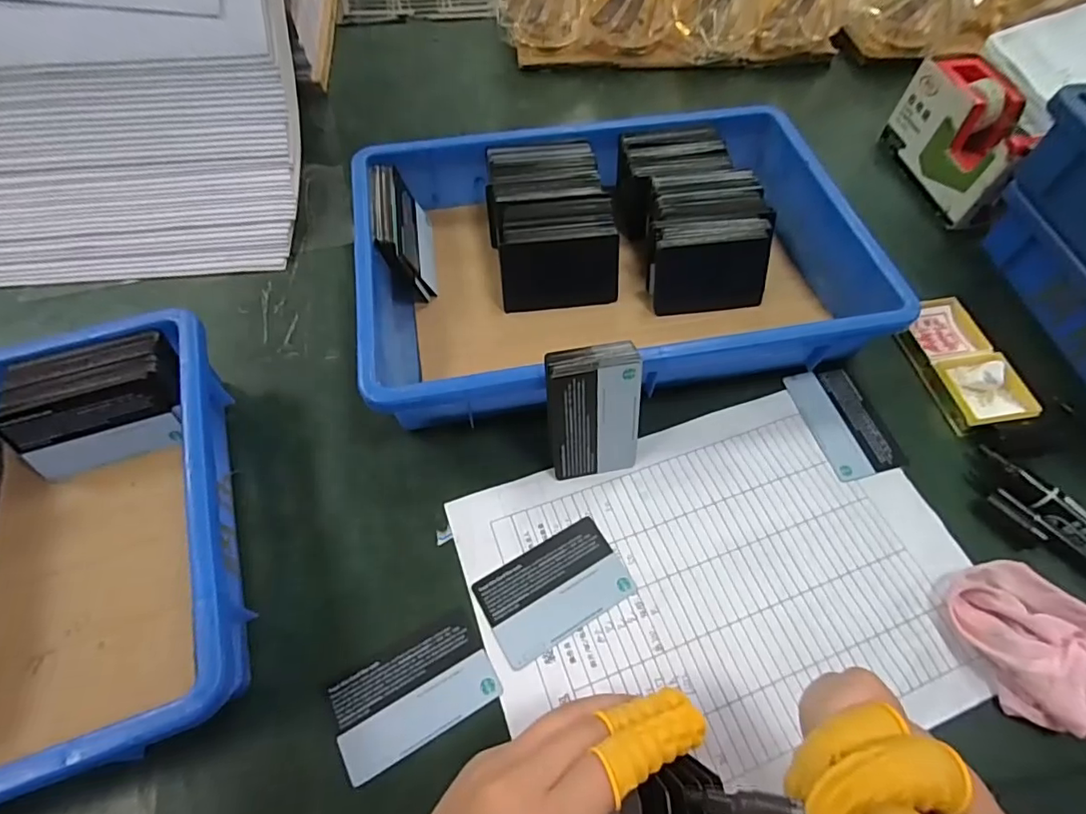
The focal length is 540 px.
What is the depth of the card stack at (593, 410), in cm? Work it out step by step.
Edges: (592, 346), (592, 475)
Real span ≈ 8.0 cm
Span in the image = 475 − 346 = 129 px
Distance from the camera = focal length × real span / span in the image = 540 × 8.0 / 129 = 33.5 cm
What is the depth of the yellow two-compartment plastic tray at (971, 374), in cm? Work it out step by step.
Edges: (922, 302), (1010, 422)
Real span ≈ 11.1 cm
Span in the image = √((1010 − 922)² + (422 − 302)²) = 149 px
Distance from the camera = focal length × real span / span in the image = 540 × 11.1 / 149 = 40.2 cm
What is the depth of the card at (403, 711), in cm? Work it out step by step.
Edges: (336, 742), (487, 654)
Real span ≈ 9.4 cm
Span in the image = √((487 − 336)² + (742 − 654)²) = 175 px
Distance from the camera = focal length × real span / span in the image = 540 × 9.4 / 175 = 29.0 cm
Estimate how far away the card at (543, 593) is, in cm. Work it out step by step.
Edges: (492, 631), (619, 555)
Real span ≈ 8.8 cm
Span in the image = √((619 − 492)² + (631 − 555)²) = 148 px
Distance from the camera = focal length × real span / span in the image = 540 × 8.8 / 148 = 32.1 cm
